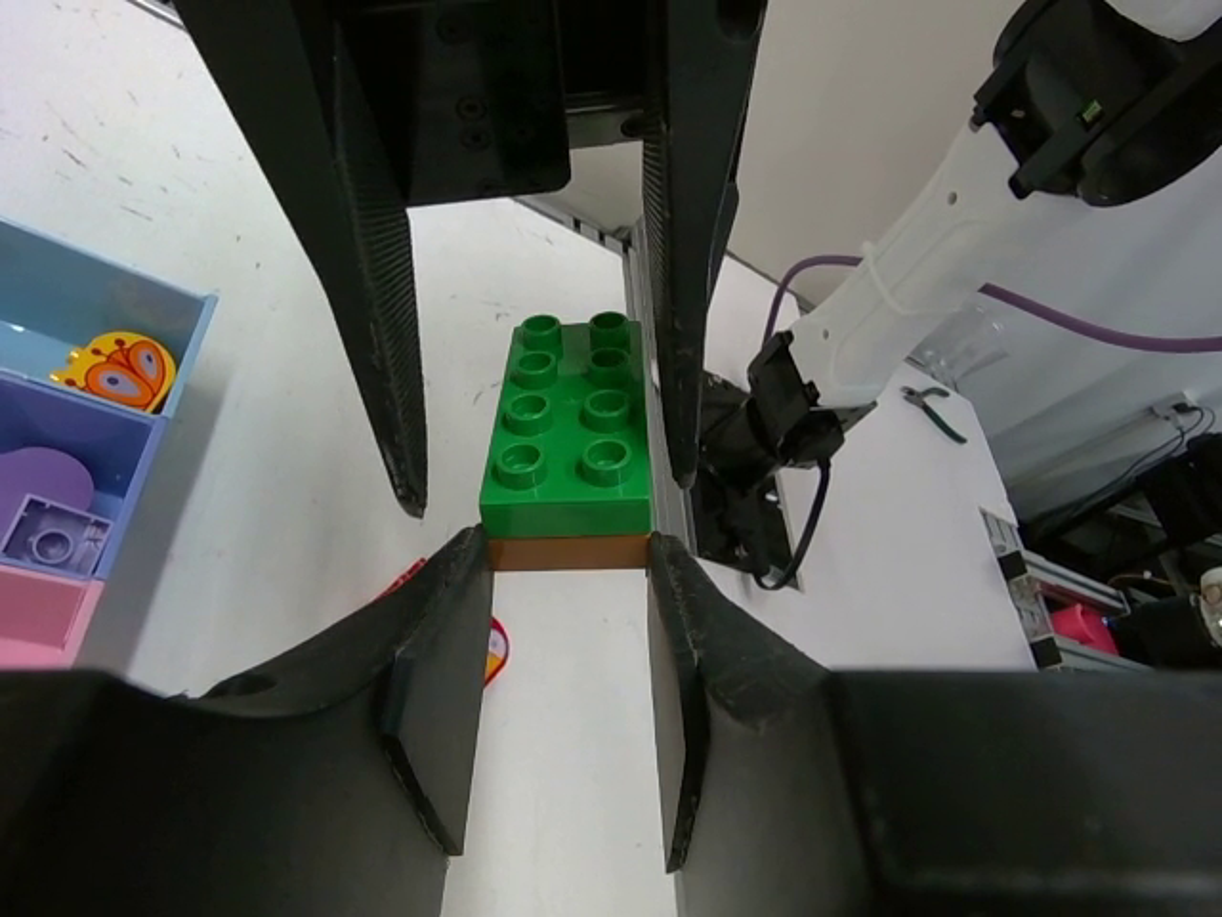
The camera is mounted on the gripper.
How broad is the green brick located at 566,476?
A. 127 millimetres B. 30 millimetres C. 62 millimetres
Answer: B.
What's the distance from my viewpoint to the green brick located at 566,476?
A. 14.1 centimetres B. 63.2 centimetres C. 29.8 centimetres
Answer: A.
